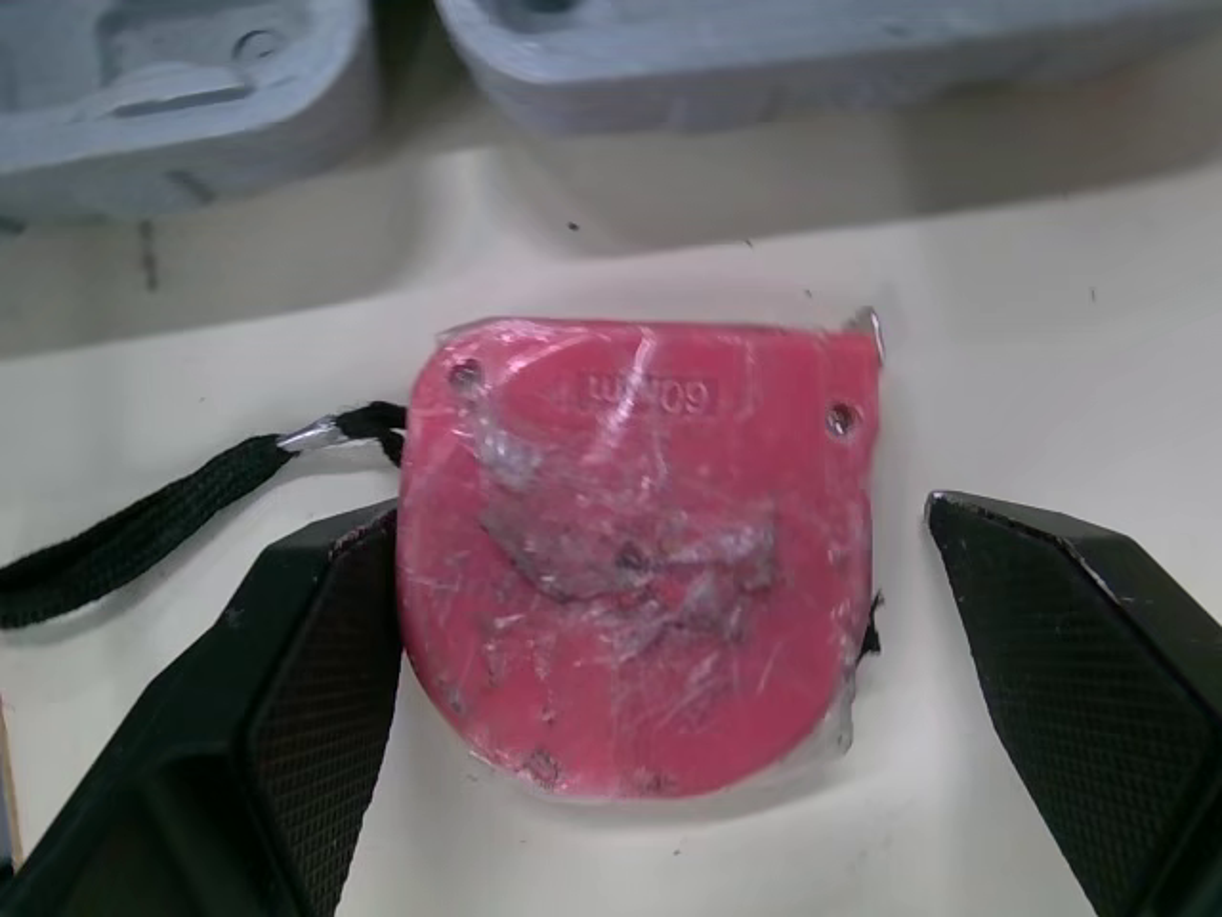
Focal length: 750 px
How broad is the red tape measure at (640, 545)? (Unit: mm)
53

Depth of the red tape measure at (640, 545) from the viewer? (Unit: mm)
83

